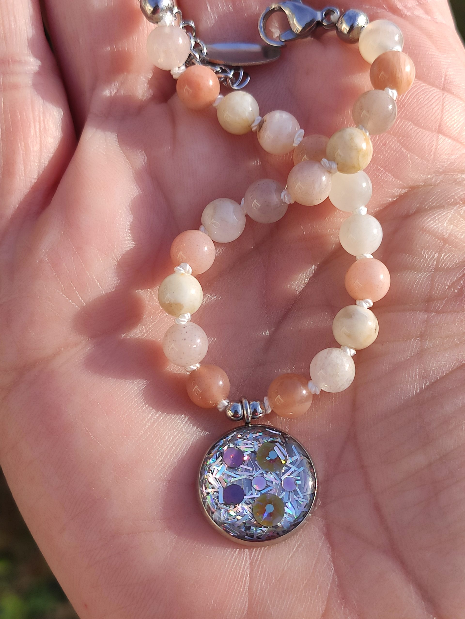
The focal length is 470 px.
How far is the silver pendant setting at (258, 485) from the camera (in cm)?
8.5
